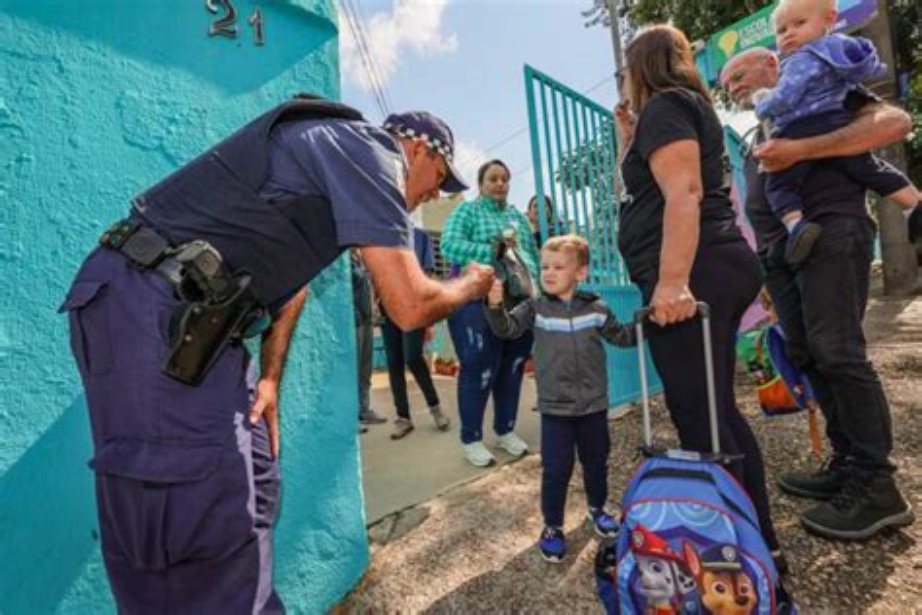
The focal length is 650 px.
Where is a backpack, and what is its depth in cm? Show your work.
Location: (779, 378)
Opposite edges: (749, 331), (821, 456)
Size in pixels = √((821 - 749)² + (456 - 331)²) = 144 px
Actual size ≈ 50.4 cm
Distance from the camera = focal length × actual size / size in pixels = 650 × 50.4 / 144 = 227.5 cm
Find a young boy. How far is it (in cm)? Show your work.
Location: (568, 384)
Opposite edges: (557, 240), (561, 559)
Size in pixels = √((561 - 557)² + (559 - 240)²) = 319 px
Actual size ≈ 94.5 cm
Distance from the camera = focal length × actual size / size in pixels = 650 × 94.5 / 319 = 192.6 cm
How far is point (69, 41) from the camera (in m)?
1.298
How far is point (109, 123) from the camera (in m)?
1.355
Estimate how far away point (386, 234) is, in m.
1.051
